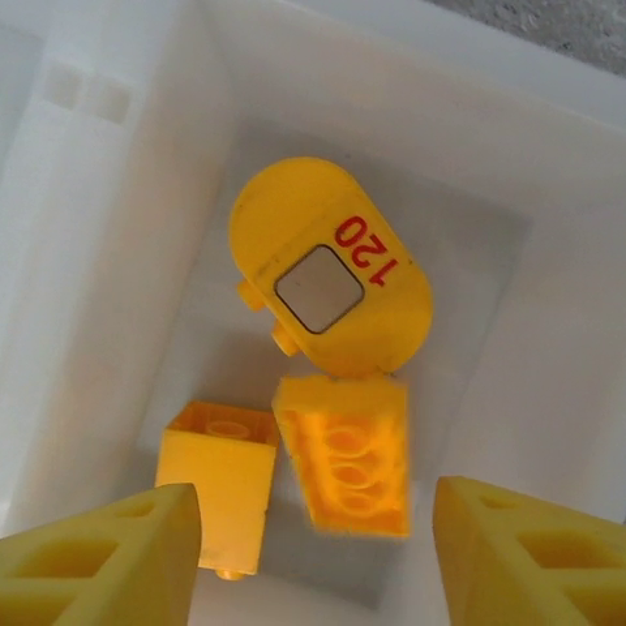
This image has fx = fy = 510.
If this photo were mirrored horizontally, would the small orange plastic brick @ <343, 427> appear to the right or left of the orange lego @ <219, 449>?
left
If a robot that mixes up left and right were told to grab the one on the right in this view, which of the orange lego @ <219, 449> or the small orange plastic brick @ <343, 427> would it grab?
the orange lego
